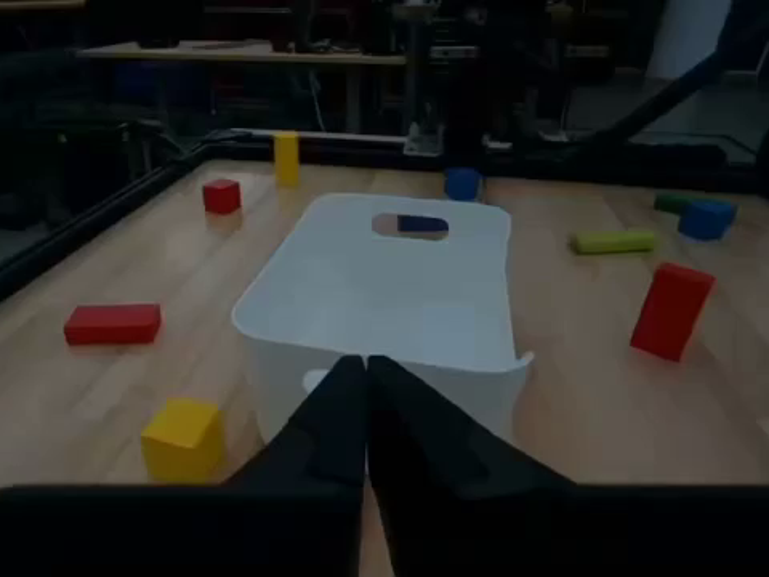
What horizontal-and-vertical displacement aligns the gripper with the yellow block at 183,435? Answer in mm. Left 78 millimeters / down 94 millimeters
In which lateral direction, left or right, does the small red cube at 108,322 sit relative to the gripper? Left
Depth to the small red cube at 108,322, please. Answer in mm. Approximately 363 millimeters
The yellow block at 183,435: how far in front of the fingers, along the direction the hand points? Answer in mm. Approximately 115 millimeters
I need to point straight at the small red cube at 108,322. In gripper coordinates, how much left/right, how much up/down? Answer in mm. Left 163 millimeters / down 88 millimeters
